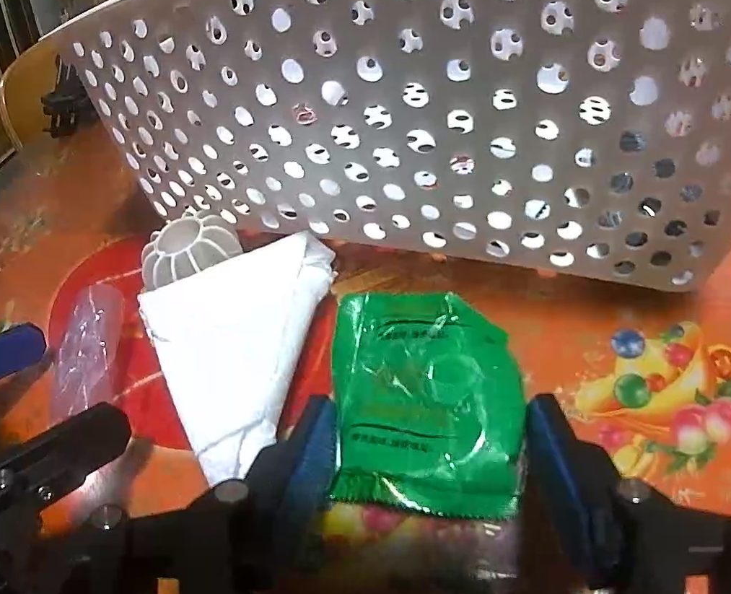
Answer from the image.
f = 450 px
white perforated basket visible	yes
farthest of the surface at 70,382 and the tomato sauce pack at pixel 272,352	not in this picture
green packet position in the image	429,386
